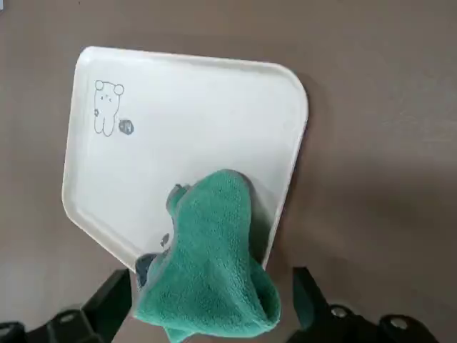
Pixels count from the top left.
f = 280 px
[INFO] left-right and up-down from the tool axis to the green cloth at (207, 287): 0.006 metres to the left and 0.025 metres down
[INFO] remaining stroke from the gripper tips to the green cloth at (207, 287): 0.025 metres
